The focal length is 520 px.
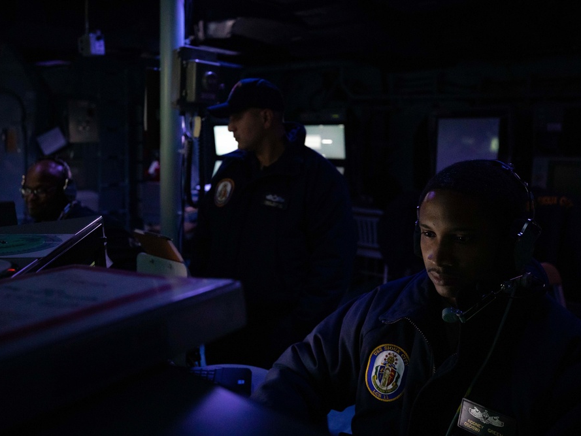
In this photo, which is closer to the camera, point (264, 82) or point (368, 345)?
point (368, 345)

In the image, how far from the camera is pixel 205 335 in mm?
452

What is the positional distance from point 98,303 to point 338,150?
5.82m

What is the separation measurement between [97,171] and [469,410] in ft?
22.6

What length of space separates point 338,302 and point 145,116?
4.71 ft

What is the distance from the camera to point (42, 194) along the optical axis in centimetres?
252

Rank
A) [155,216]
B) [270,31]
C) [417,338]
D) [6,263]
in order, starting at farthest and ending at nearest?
[155,216]
[270,31]
[417,338]
[6,263]

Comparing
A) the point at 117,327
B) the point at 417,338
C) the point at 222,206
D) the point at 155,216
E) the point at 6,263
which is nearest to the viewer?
the point at 117,327

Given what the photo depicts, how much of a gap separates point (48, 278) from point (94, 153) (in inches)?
278

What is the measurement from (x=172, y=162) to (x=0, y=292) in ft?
7.41

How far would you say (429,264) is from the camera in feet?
3.89

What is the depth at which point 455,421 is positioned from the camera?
1.05 meters

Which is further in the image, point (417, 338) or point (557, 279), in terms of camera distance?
point (557, 279)

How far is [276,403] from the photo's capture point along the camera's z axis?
1.10m

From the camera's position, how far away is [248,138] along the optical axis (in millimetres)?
2310

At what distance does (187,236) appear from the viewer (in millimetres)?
4170

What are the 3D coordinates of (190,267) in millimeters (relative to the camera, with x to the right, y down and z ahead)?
(-478, 234, 2466)

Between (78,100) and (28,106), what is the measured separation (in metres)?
0.82

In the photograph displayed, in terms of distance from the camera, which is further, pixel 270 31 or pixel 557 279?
pixel 270 31

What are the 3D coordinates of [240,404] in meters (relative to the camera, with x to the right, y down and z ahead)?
(-0.05, 0.18, 0.49)

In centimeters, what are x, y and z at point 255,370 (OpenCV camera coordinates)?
(-10, 44, 149)

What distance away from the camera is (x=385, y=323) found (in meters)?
1.22

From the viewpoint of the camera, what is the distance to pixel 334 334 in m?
1.29
